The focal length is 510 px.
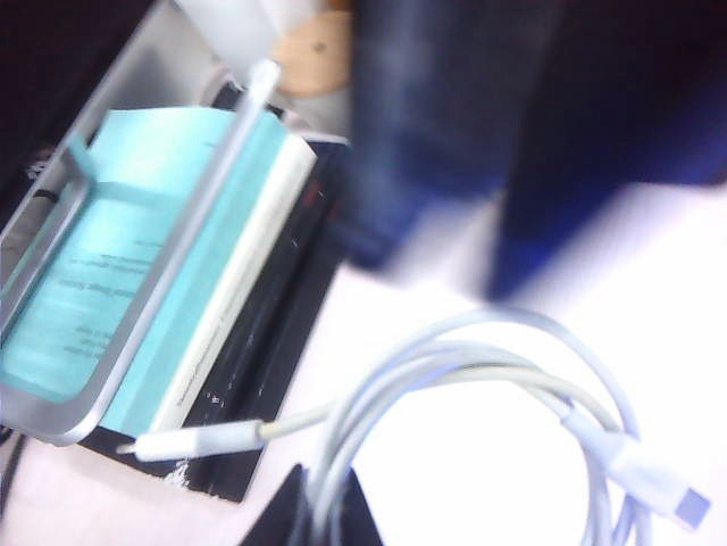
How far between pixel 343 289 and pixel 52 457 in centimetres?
28.6

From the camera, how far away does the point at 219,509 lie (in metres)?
0.365

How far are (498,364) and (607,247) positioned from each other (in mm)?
281

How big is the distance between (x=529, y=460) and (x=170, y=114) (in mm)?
388

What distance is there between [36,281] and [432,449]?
0.320m

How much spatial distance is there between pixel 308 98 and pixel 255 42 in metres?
0.125

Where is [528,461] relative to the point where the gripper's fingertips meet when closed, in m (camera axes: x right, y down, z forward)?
(0.102, 0.074, 0.215)

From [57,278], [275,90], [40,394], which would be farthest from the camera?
[275,90]

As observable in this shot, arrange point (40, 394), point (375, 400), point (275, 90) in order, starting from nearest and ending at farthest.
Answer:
point (375, 400), point (40, 394), point (275, 90)

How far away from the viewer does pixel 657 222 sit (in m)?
0.355

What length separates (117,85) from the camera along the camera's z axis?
0.544 metres

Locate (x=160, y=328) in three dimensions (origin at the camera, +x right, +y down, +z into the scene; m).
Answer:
(-0.138, 0.035, 0.335)

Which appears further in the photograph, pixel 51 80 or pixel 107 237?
pixel 107 237

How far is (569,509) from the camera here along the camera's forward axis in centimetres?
29.1

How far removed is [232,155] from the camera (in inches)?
15.30

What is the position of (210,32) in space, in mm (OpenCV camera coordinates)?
(-167, -249, 533)

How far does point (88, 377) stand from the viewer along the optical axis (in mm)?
332

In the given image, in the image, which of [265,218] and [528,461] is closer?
[528,461]

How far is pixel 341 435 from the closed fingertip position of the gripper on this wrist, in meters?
0.009

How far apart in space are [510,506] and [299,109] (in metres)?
0.355

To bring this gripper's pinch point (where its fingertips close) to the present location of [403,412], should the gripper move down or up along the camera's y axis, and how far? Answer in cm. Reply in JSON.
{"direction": "down", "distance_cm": 5.6}

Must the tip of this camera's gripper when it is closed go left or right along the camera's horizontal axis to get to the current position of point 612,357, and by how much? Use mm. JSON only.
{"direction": "right", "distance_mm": 158}

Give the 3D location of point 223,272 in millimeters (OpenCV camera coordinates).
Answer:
(-108, -2, 373)

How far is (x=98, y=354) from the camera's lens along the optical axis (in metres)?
0.339

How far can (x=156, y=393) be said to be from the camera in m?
0.332

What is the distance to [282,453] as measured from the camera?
368mm
